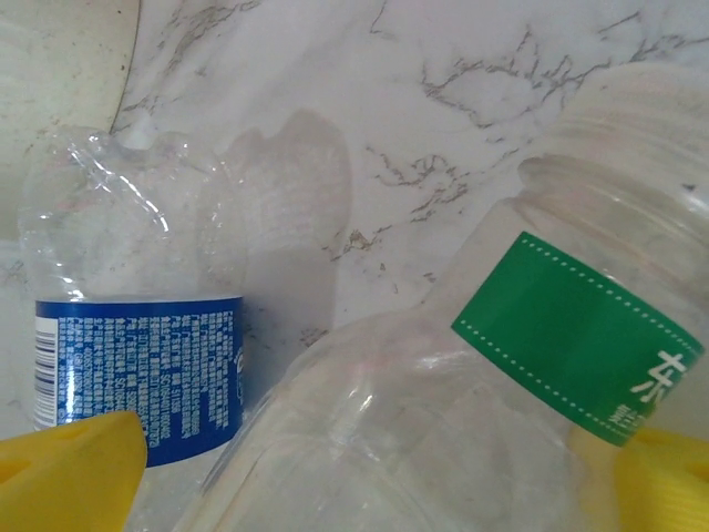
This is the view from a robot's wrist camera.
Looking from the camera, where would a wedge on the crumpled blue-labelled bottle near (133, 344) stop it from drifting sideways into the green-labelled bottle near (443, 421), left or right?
right
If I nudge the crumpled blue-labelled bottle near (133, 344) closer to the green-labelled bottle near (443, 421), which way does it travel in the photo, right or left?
right
